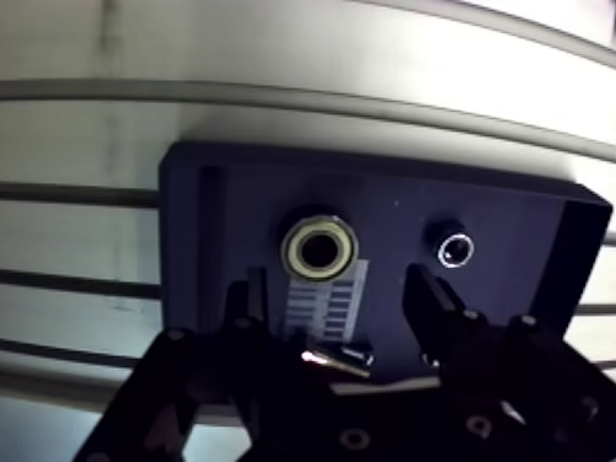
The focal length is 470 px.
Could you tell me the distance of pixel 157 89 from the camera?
18.9 centimetres

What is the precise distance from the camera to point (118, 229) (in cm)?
20.9

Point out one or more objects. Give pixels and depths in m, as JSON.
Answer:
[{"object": "bearing", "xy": [319, 250], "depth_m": 0.210}, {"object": "dark tray", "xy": [530, 234], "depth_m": 0.227}]

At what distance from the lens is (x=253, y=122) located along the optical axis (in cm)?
19.6

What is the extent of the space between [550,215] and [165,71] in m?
0.199

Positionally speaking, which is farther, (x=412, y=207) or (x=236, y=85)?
(x=412, y=207)

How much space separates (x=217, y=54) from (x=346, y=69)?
0.054 meters

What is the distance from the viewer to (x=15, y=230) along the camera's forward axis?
20.3 centimetres

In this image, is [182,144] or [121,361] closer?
[182,144]

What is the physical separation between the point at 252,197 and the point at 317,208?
0.029 m

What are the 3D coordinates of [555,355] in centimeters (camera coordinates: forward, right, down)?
(11.8, 7.1, 3.5)

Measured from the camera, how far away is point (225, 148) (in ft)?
0.620

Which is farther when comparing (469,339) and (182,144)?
(182,144)

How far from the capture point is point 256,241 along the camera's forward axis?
0.213 meters

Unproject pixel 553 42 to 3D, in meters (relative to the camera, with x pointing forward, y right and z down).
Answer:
(0.197, 0.123, -0.092)

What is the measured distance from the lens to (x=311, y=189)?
0.205m

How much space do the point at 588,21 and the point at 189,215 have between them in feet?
0.693

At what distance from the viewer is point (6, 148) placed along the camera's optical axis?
18.5cm
